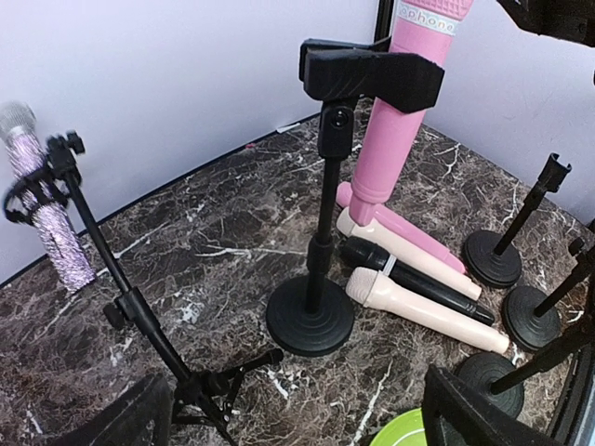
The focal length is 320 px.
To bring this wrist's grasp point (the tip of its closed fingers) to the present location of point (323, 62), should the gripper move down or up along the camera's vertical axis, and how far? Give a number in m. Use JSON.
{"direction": "up", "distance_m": 0.136}

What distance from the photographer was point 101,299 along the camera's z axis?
0.39 metres

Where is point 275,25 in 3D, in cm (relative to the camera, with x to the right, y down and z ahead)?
(-2.8, -38.8, 54.0)

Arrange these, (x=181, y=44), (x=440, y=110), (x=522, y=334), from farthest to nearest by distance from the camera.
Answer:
(x=440, y=110)
(x=181, y=44)
(x=522, y=334)

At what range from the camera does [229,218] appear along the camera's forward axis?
49.7 cm

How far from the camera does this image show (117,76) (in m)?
0.40

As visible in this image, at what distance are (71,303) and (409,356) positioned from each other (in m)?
0.46

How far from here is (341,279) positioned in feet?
1.40

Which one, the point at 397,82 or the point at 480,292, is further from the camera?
the point at 480,292

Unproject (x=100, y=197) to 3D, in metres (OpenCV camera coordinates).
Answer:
(-0.329, -0.046, 0.488)

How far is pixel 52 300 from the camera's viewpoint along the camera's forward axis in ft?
1.23

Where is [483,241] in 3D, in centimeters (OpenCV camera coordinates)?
(31.5, 2.8, 45.3)

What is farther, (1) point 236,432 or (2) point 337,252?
(2) point 337,252

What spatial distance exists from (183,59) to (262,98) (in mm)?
209

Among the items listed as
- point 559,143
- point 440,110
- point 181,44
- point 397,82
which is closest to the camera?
point 397,82

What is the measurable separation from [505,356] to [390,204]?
0.31 metres

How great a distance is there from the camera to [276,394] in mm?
318

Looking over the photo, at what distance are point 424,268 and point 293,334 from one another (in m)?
0.20

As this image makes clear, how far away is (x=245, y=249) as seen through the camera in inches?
18.03

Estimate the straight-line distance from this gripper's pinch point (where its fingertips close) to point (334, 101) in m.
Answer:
0.15

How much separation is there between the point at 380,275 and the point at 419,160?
0.36m

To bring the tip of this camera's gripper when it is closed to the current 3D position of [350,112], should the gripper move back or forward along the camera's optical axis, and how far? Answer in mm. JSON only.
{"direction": "forward", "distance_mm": 90}

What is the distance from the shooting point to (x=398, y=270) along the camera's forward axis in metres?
0.39

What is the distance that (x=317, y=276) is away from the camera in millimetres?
304

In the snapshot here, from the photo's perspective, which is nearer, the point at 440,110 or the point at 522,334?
the point at 522,334

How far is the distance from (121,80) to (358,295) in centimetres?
45.8

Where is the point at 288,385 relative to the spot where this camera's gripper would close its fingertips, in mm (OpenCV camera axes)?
(-4, 126, 234)
